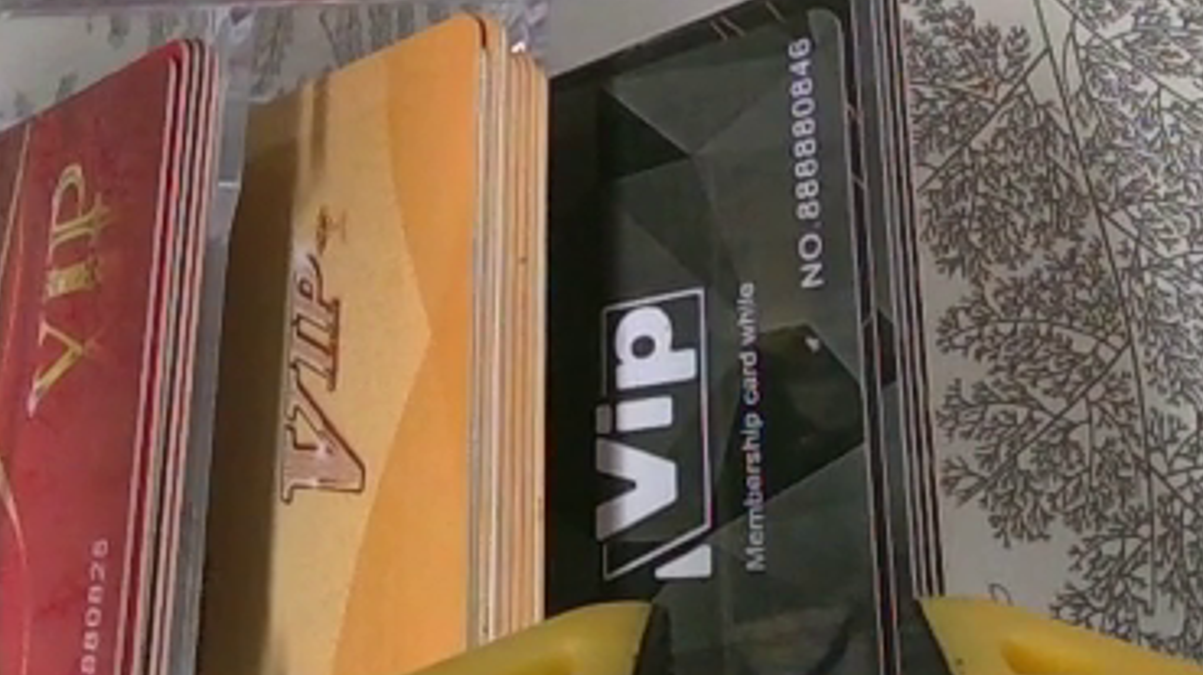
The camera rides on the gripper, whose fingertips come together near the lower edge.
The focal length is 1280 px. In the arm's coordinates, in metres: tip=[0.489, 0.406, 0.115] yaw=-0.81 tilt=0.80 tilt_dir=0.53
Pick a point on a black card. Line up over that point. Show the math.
Black card: at (712, 291)
Spot straight below the gripper: (709, 650)
Offset right in the image ≈ 0.001 m
Offset up in the image ≈ 0.037 m
Image right, in the arm's axes = (cos(yaw), sin(yaw)) = (cos(-0.81), sin(-0.81)) = (0.689, -0.724)
Image up, in the arm's axes = (-sin(yaw), cos(yaw)) = (0.724, 0.689)
Move = offset right × image right + offset up × image up = 0.001 × (0.689, -0.724) + 0.037 × (0.724, 0.689) = (0.027, 0.025) m
Target = tip + move = (0.489, 0.406) + (0.027, 0.025) = (0.516, 0.431) m
Length of the move = √(0.027² + 0.025²) = 0.037 m
Lined up before the move (within 0.02 m)? 0.037 ≥ 0.02, so no
